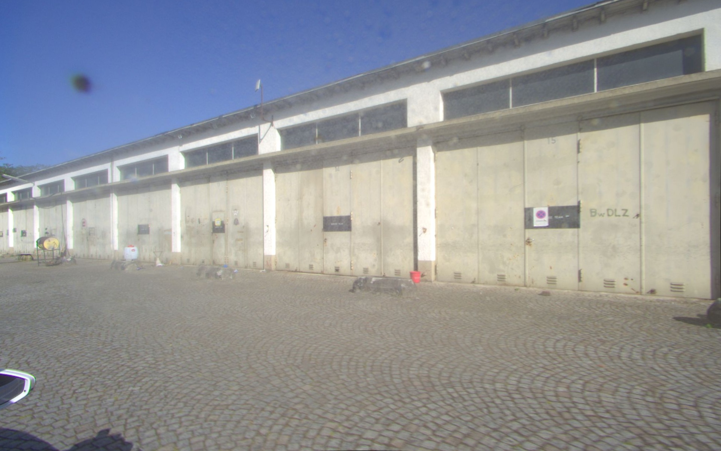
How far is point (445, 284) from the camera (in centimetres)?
940

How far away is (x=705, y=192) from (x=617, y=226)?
145 centimetres

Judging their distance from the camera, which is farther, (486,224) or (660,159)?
(486,224)

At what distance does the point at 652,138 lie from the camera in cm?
722

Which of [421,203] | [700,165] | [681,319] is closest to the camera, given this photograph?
[681,319]

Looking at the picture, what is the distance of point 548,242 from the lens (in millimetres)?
8249

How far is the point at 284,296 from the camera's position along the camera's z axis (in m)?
8.17

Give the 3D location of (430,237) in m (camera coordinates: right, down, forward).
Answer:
(1.84, 0.12, 9.67)

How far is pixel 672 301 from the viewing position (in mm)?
6893

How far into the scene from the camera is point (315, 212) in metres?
12.0

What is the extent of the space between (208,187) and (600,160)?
44.7 ft

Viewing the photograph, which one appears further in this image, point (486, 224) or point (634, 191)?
point (486, 224)

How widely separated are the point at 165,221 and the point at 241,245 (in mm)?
5562

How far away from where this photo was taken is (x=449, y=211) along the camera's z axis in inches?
374

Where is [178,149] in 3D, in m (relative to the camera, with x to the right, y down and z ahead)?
(-8.02, -3.53, 16.25)

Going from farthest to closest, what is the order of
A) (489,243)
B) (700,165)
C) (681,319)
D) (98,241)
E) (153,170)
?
(98,241) → (153,170) → (489,243) → (700,165) → (681,319)

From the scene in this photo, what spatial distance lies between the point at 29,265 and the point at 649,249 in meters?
23.5

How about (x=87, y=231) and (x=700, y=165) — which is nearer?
(x=700, y=165)

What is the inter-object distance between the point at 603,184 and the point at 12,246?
39.9 m

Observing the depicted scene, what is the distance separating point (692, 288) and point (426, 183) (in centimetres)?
576

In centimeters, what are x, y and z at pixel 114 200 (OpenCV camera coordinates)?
(-1324, -166, 1978)

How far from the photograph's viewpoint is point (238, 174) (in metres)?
14.2

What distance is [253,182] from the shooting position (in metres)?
13.8
